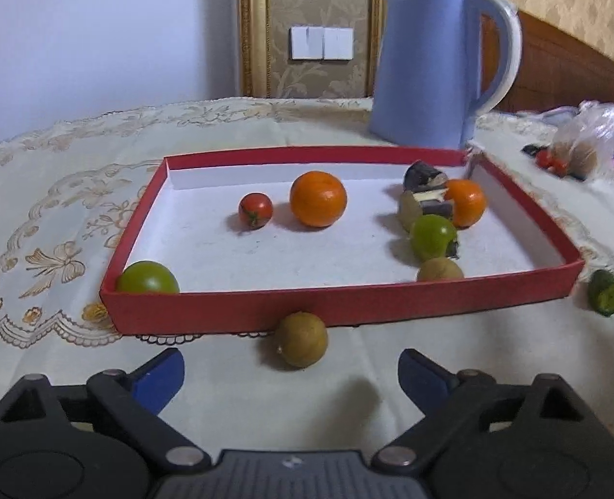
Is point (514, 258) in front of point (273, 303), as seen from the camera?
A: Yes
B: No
B
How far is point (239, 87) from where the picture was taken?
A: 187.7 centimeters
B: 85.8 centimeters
B
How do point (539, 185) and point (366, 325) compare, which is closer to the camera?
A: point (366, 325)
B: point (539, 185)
A
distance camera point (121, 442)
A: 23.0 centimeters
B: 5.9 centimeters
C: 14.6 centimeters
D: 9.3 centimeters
B
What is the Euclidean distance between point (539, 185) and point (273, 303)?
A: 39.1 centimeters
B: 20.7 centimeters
A
